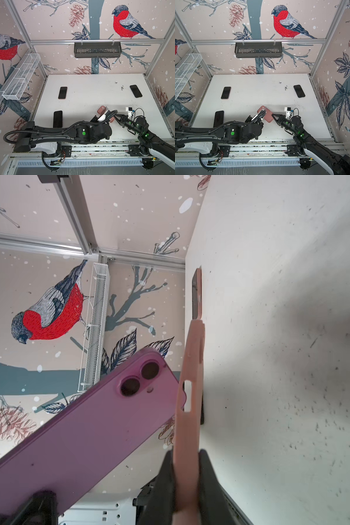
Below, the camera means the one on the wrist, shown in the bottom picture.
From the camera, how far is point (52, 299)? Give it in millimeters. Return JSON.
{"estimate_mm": 815}
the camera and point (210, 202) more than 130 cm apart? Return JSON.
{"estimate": false}
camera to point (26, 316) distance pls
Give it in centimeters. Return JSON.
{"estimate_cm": 79.2}
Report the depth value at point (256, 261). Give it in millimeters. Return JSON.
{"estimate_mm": 280}
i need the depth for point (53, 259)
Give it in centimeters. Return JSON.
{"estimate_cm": 83.9}
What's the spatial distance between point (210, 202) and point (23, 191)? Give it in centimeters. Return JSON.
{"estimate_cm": 58.2}
